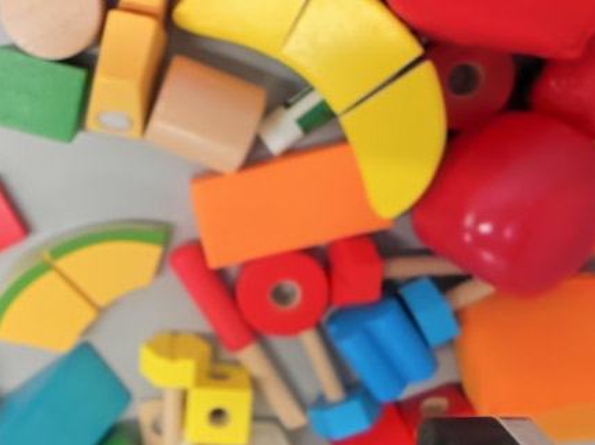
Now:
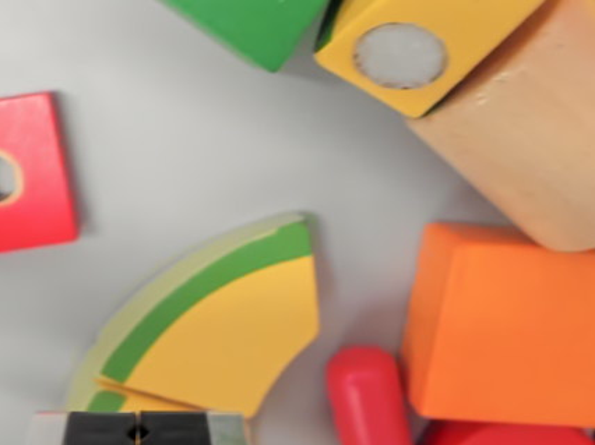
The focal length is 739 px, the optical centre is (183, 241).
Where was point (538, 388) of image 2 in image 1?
[258, 237]
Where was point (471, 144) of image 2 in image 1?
[163, 142]
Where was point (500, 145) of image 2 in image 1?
[173, 140]
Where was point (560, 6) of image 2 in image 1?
[167, 80]
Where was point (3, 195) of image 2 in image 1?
out of view
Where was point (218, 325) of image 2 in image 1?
[101, 255]
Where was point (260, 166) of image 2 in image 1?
[100, 175]
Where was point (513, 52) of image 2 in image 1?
[157, 103]
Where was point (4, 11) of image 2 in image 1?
out of view
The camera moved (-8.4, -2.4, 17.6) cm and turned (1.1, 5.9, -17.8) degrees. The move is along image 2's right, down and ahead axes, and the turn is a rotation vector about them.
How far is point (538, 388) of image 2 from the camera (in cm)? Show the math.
Same point in image 1: (258, 237)
Lens distortion: too large to triangulate
Depth by eye ≈ 17.3 cm
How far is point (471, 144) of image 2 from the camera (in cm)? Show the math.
Same point in image 1: (163, 142)
Lens distortion: small
Without the rotation = (163, 142) rotated by (-1.1, -5.9, 17.8) degrees = (117, 143)
Shift in x = 117 − 471 = -354 px
Pixels from centre = 117 − 183 = -66 px
Depth = (focal length × move right − pixels from centre × move ahead) / shift = (739 × (-8.4) − (-66) × 17.6) / (-354) = (-6207.6 − (-1161.6)) / (-354) = -5046 / (-354) = 14.3 cm
